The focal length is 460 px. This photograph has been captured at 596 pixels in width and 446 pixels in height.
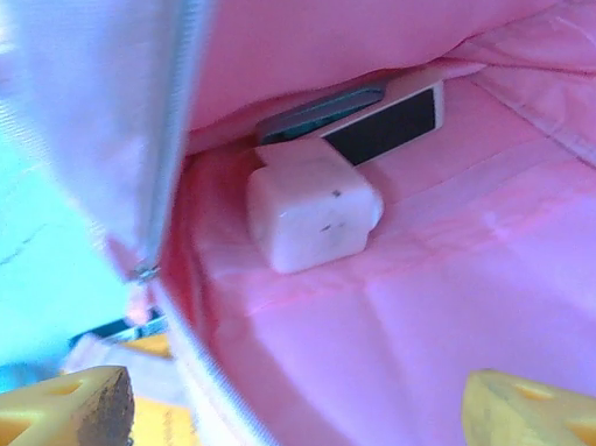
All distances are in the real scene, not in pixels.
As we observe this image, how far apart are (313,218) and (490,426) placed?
187mm

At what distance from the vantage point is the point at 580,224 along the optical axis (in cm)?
26.9

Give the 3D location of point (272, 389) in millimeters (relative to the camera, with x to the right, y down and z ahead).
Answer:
(-13, 81, 222)

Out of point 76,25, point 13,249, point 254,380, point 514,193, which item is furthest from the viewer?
point 13,249

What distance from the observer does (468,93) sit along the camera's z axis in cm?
35.6

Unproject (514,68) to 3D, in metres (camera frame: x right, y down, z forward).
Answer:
(0.161, -0.115, 0.342)

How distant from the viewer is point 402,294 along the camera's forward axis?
25.9 centimetres

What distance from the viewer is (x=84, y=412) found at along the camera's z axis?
0.242 feet

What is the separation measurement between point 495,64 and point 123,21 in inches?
12.08

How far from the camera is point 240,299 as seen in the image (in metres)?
0.261

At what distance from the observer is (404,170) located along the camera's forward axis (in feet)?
1.050

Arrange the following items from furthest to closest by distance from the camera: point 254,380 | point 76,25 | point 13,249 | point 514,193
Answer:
point 13,249
point 514,193
point 254,380
point 76,25

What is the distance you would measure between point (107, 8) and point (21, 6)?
0.86 inches

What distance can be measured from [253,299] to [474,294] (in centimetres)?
12.3

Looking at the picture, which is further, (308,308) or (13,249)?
(13,249)

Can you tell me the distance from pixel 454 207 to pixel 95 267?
0.280m

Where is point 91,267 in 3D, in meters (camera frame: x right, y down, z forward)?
(-0.169, 0.036, 0.370)

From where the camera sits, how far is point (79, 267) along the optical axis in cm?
37.2

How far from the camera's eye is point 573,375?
0.218 m

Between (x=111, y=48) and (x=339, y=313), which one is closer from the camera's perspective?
(x=111, y=48)

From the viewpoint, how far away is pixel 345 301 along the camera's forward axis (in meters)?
0.259

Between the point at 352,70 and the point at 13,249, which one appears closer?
the point at 352,70

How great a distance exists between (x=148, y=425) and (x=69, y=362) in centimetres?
7.5
